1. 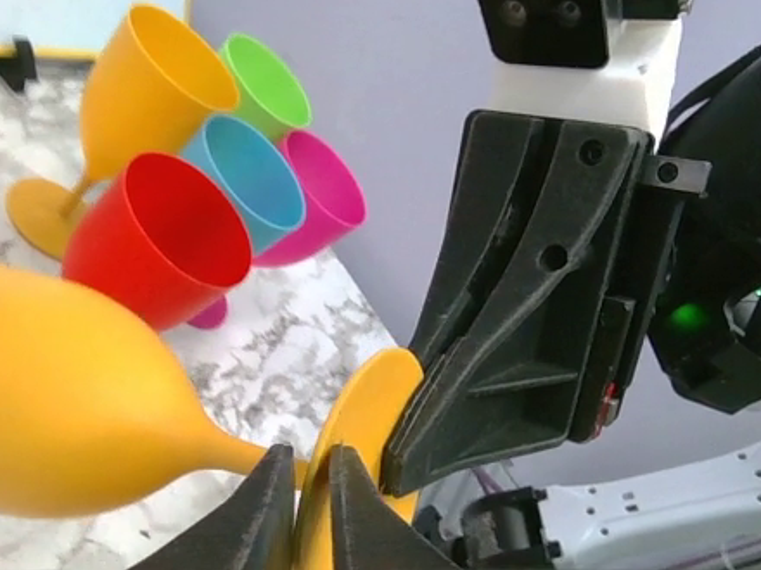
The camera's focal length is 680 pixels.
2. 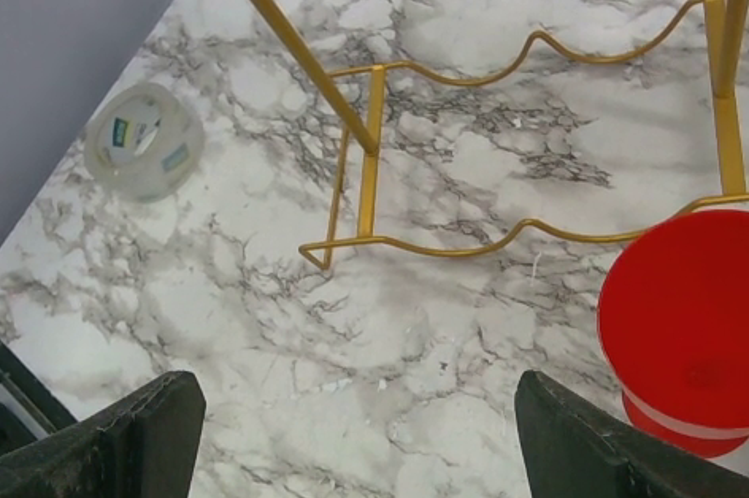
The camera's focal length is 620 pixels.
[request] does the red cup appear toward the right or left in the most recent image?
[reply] right
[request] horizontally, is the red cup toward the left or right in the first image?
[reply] left
